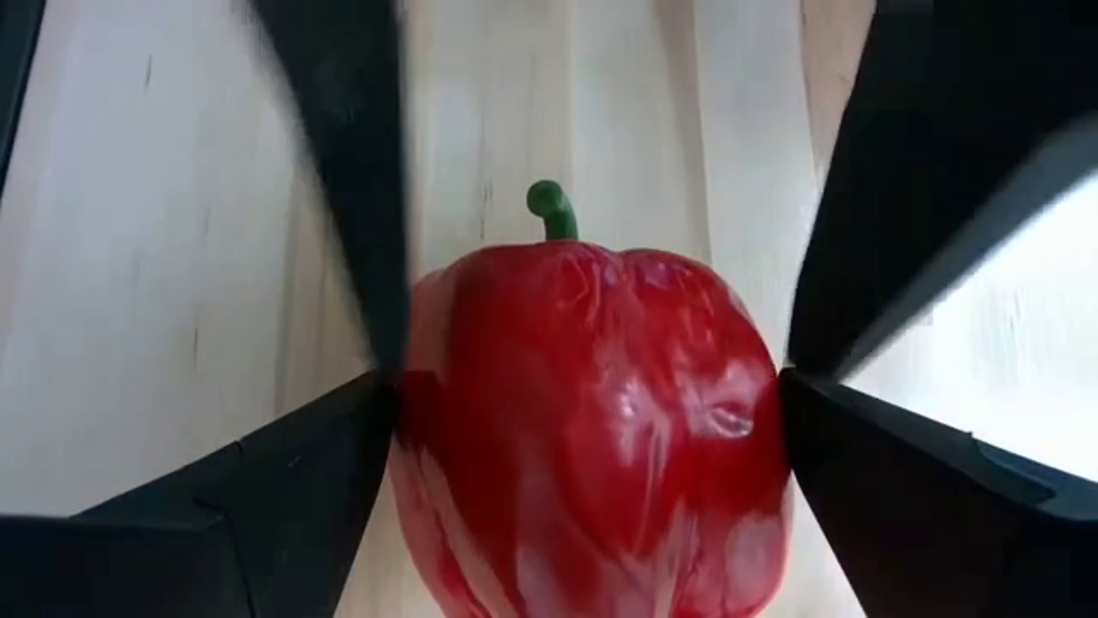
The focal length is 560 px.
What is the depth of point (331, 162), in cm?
6.3
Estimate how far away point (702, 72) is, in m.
0.176
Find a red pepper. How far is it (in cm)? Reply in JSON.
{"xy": [594, 428], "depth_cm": 7.6}
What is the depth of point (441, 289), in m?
0.096
